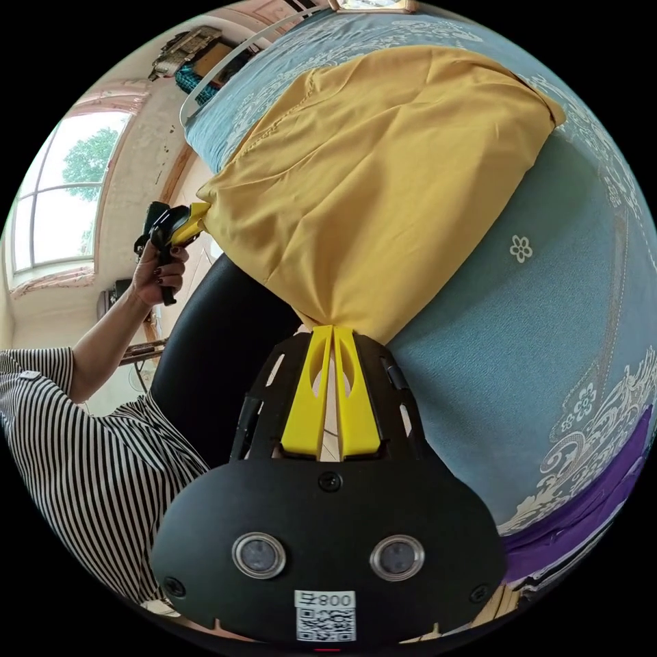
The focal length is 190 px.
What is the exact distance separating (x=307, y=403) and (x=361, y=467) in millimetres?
33

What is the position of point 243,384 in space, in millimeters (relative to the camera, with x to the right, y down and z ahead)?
(-116, 69, 242)

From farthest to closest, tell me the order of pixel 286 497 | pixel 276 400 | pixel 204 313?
pixel 204 313 > pixel 276 400 > pixel 286 497

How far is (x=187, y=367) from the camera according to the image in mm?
225

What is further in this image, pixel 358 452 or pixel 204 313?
pixel 204 313

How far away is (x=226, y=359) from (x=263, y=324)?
6.9 centimetres

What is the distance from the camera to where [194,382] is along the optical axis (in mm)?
226

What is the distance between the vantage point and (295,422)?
66 mm

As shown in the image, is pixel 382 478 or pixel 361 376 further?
pixel 361 376

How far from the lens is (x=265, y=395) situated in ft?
0.247

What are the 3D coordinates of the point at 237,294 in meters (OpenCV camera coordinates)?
(-0.108, -0.048, 0.213)

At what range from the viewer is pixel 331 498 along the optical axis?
0.040m

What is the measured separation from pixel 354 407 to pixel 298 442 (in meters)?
0.026

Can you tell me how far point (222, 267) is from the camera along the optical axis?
0.218 m

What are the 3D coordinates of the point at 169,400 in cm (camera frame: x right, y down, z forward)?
(-25.2, 10.4, 23.2)

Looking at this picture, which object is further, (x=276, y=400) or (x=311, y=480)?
(x=276, y=400)

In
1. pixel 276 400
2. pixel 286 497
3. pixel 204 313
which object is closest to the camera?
pixel 286 497

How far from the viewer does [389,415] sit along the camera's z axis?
0.069 m

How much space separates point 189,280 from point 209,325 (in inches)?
73.09

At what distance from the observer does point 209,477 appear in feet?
0.137

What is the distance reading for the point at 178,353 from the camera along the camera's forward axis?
229 mm
